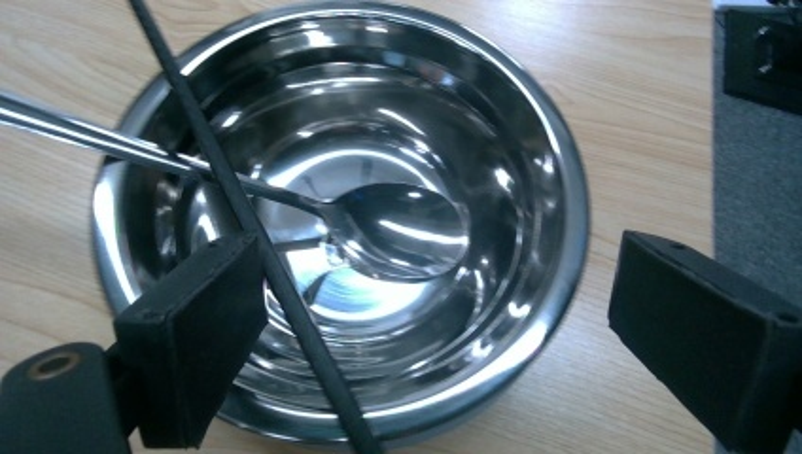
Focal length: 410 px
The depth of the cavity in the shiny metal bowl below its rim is 4.5 cm.
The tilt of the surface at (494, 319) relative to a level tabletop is 69 degrees.
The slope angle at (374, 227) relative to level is 20 degrees.
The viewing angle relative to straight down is 23 degrees.
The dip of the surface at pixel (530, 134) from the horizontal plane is 68 degrees.
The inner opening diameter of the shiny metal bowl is 12.4 cm.
